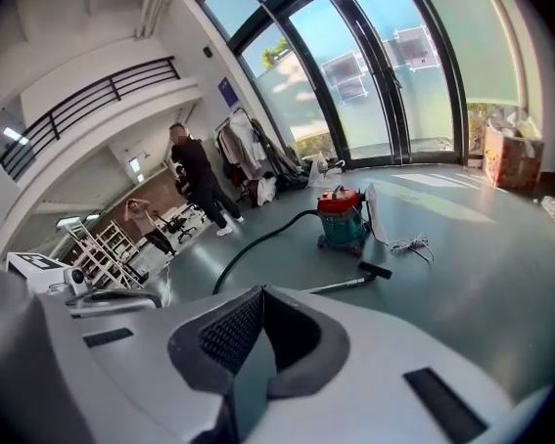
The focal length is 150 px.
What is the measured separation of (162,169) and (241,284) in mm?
6198

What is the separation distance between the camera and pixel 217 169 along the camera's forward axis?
9.510ft

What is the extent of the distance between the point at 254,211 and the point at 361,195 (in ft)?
5.51

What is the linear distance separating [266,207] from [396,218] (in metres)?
1.67

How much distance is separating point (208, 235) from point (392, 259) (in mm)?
2451

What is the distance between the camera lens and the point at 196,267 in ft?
5.66

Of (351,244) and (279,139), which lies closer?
(351,244)

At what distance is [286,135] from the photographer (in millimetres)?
2282

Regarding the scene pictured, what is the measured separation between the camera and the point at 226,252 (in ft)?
5.65

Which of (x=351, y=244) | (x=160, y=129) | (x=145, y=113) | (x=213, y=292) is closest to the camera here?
(x=351, y=244)

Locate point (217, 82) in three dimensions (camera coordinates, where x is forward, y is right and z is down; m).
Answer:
(1.723, -0.941, -2.291)

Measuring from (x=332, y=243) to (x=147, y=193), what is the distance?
669.1 cm

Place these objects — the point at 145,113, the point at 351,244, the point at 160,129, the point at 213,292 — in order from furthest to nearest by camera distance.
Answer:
the point at 160,129, the point at 145,113, the point at 213,292, the point at 351,244

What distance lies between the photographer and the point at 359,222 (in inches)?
38.22

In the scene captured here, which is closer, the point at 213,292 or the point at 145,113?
the point at 213,292

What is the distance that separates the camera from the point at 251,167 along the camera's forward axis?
7.728 ft

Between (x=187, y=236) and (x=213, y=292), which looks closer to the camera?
(x=213, y=292)

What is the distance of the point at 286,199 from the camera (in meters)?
2.21

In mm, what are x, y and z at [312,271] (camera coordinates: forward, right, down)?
(1064, 262, 366)

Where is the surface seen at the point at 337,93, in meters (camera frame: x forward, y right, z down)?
(1.422, 0.782, -1.590)

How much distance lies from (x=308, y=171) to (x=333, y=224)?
165.3 cm

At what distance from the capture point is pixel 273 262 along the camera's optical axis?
1.30 m

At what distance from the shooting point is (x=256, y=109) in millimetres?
1921
